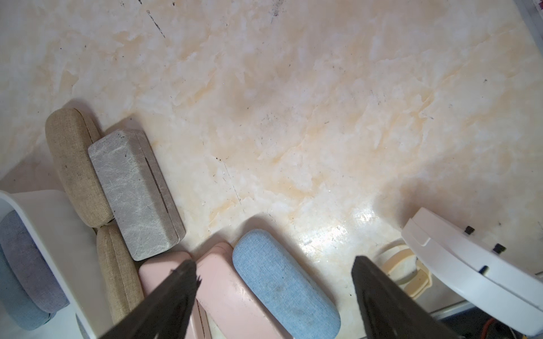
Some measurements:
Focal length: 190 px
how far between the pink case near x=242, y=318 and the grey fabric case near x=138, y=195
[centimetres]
20.4 centimetres
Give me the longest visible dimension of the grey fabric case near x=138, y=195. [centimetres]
16.3 centimetres
